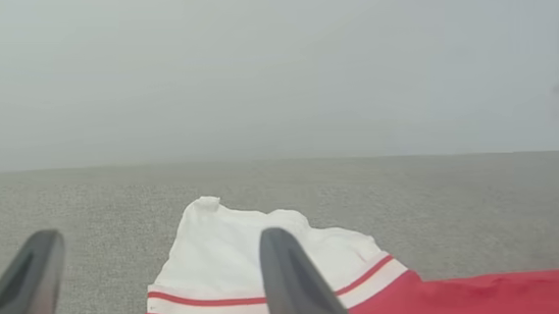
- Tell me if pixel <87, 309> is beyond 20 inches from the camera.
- no
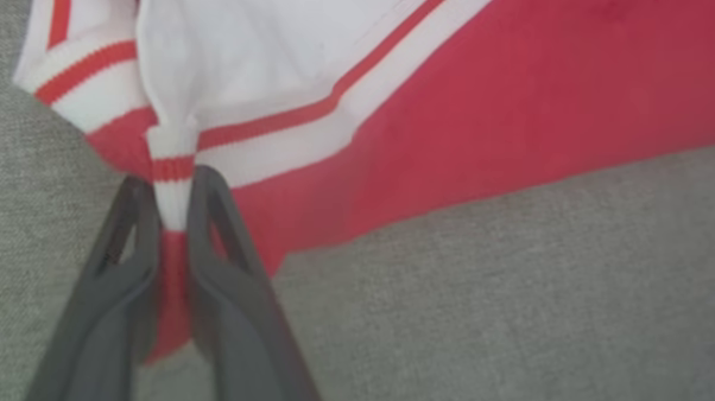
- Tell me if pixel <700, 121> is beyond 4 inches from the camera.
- yes
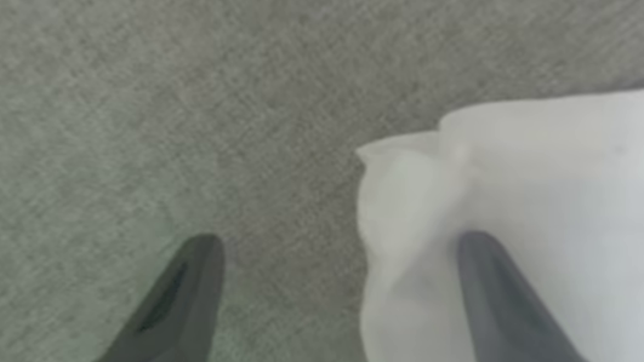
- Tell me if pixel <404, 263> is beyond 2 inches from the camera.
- yes
